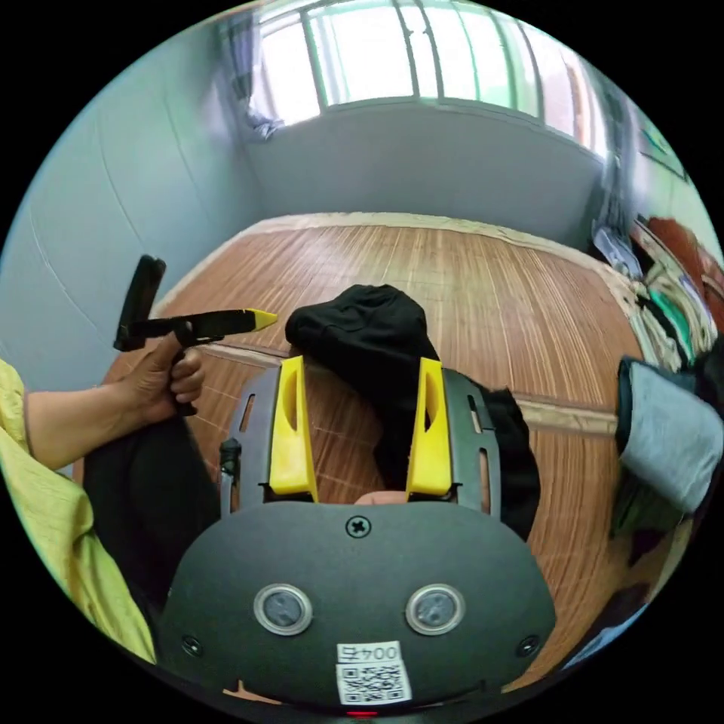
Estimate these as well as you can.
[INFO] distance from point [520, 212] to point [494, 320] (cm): 151.7
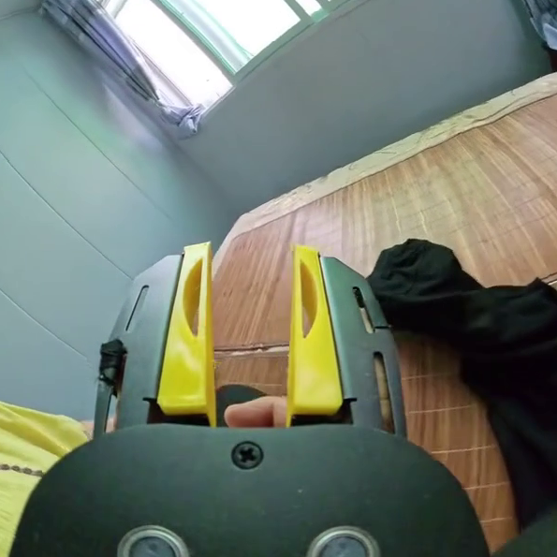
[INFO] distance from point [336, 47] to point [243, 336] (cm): 184.0
